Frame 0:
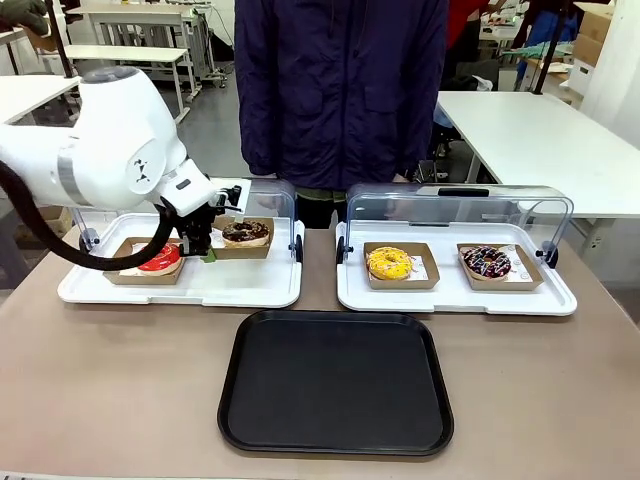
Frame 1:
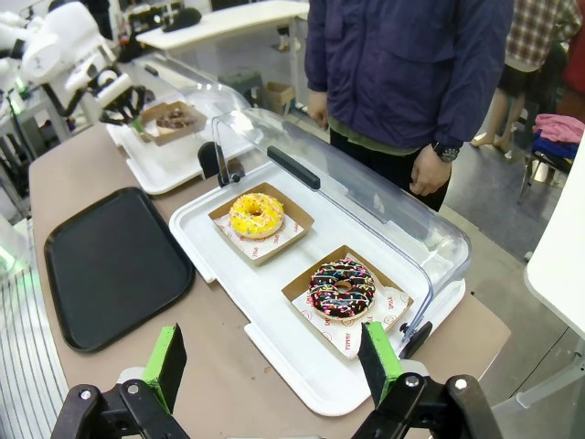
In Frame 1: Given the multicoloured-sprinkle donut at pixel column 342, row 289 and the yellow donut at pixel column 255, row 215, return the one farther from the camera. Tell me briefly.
The yellow donut lies farther out.
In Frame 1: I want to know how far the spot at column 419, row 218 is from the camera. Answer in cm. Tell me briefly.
I'd say 37.8 centimetres.
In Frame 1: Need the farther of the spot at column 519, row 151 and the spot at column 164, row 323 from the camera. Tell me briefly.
It would be the spot at column 519, row 151.
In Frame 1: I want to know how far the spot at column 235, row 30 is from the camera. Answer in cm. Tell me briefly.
About 141.5 centimetres.
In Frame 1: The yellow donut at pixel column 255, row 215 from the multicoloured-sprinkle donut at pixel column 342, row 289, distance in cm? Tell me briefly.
About 21.3 centimetres, straight-line.
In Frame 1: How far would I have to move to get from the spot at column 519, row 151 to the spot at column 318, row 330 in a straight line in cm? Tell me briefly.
Around 220.6 centimetres.
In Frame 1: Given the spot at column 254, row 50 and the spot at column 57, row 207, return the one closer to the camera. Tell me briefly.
Looks like the spot at column 57, row 207.
